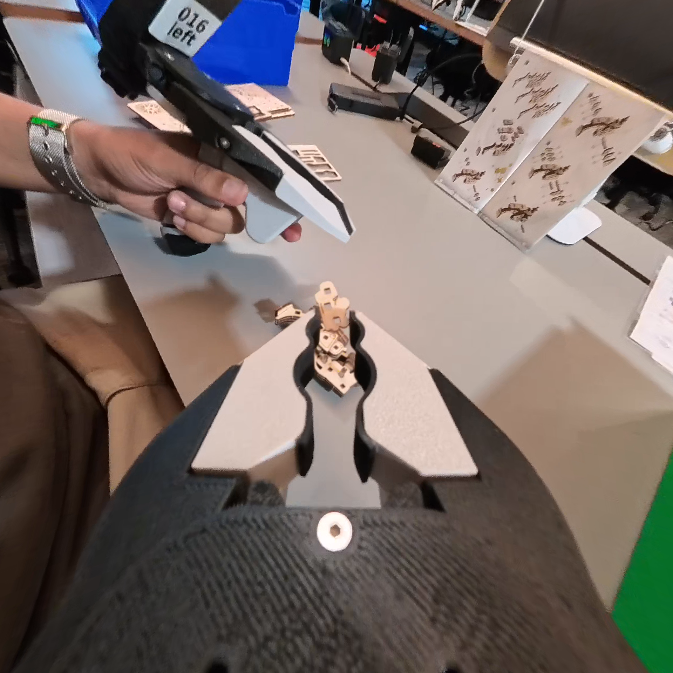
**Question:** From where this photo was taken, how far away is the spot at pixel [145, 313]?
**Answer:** It's 0.221 m away.

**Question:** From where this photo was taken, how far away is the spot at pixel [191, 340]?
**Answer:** It's 0.217 m away.

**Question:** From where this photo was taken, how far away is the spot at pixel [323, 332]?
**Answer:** It's 0.211 m away.

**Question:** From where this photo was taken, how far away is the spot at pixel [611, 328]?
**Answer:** It's 0.330 m away.

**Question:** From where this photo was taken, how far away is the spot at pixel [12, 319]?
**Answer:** It's 0.214 m away.

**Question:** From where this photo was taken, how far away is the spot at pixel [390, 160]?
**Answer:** It's 0.454 m away.

